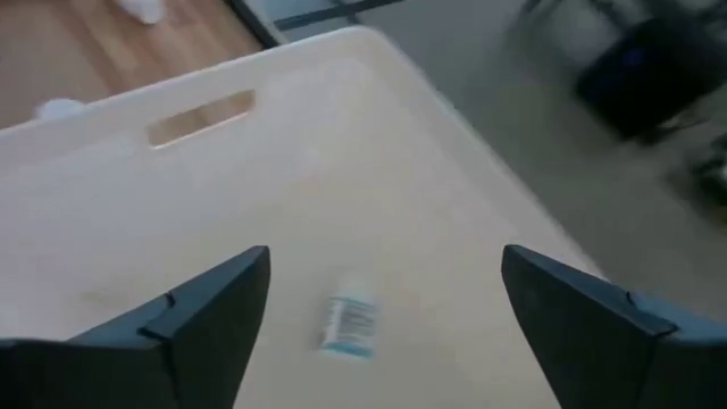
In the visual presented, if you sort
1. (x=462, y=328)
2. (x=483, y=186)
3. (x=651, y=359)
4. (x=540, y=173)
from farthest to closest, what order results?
(x=540, y=173)
(x=462, y=328)
(x=483, y=186)
(x=651, y=359)

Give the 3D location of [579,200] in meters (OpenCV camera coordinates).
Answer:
(1.232, -0.029, 2.094)

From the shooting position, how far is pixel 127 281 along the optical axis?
1.096 ft

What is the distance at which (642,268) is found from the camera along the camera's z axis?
6.568ft

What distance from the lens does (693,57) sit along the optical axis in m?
2.054

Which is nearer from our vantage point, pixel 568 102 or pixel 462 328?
pixel 462 328

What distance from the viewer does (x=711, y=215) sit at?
243.7 cm

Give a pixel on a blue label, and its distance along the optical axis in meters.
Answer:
[349, 324], 0.364 meters

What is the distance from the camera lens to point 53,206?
222 mm

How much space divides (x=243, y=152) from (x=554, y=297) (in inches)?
11.11

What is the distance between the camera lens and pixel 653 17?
210.1 centimetres

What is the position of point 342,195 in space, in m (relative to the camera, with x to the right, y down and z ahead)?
(-0.024, -0.011, 0.433)

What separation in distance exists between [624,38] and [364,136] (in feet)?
8.672

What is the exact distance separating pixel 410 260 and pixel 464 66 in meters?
2.210

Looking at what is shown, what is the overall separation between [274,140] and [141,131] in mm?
123

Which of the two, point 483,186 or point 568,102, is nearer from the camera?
point 483,186

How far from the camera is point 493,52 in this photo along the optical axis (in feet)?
8.166

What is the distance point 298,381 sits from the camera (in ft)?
1.184
